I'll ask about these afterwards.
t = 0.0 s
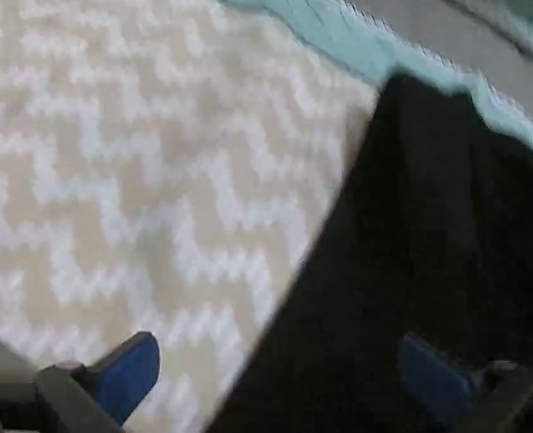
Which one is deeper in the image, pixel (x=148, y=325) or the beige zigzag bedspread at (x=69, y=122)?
the beige zigzag bedspread at (x=69, y=122)
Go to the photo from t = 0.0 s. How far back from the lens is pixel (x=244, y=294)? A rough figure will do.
about 180 millimeters
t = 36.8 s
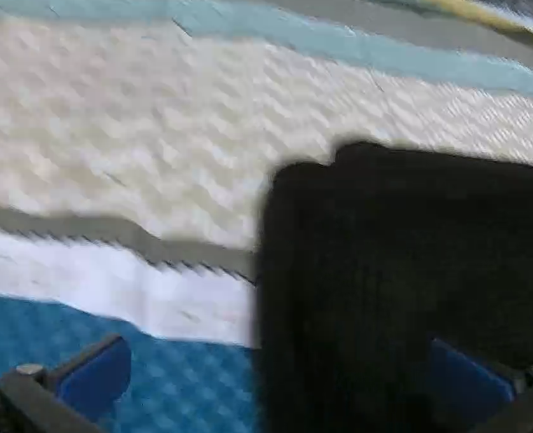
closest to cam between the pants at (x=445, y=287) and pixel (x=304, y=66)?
the pants at (x=445, y=287)
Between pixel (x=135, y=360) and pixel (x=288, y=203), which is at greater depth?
pixel (x=288, y=203)
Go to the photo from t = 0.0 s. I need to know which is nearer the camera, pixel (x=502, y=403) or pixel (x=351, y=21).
pixel (x=502, y=403)
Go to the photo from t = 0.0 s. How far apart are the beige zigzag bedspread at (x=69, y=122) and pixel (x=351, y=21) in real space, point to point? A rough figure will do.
about 230 millimeters
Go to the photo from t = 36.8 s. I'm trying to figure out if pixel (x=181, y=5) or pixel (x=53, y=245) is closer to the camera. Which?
pixel (x=53, y=245)
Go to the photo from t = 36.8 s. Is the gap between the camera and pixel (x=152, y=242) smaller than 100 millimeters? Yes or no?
no
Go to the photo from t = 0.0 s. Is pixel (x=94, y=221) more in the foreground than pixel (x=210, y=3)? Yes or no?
yes
